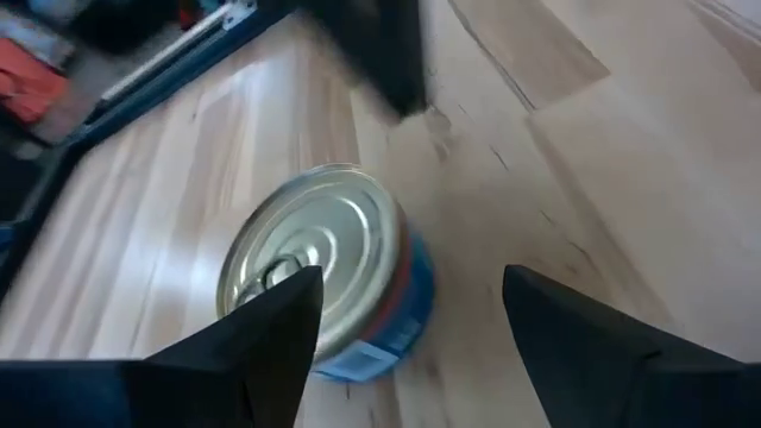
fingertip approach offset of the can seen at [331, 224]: 41 mm
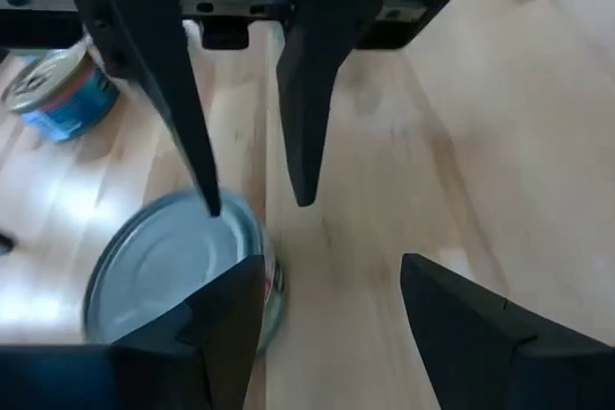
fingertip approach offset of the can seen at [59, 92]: 204 mm
